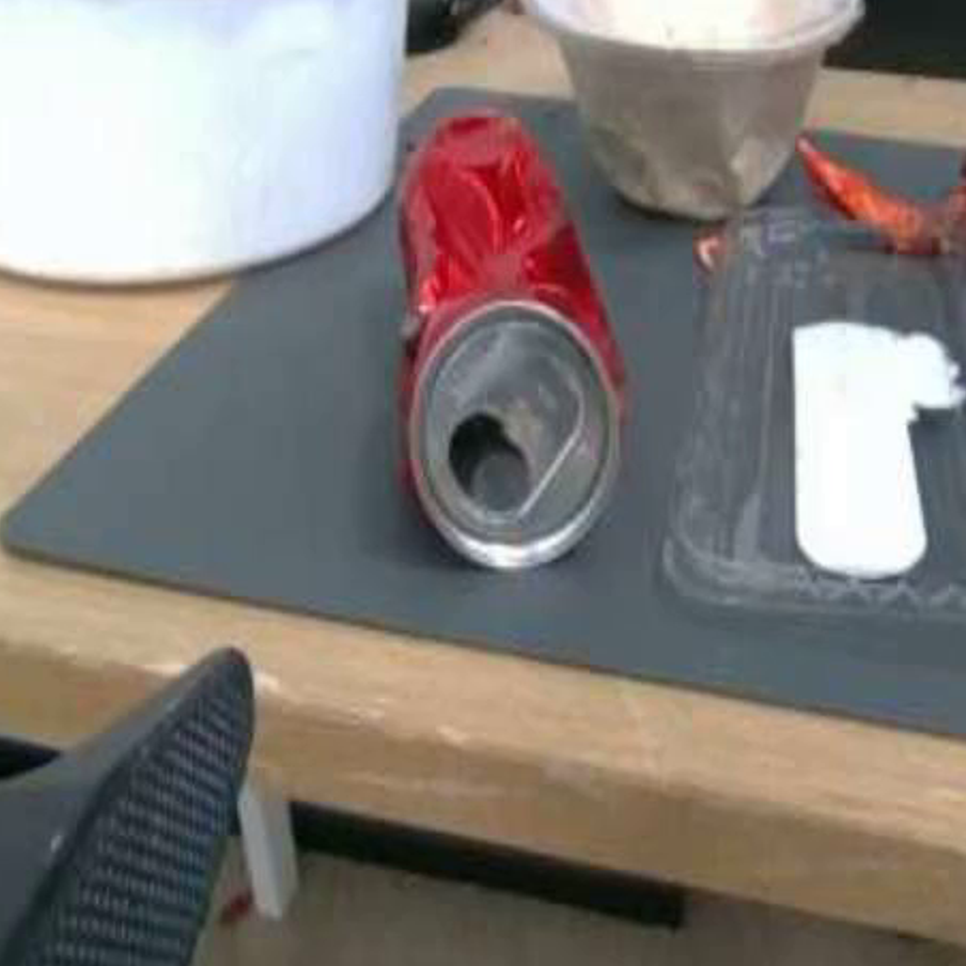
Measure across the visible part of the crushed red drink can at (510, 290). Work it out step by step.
Actual span ≈ 13.0 cm
Edges: (510, 116), (510, 567)
Span in pixels = 567 - 116 = 451 px
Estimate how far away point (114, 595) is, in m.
0.265
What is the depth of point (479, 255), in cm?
32.6
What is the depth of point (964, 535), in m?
0.282
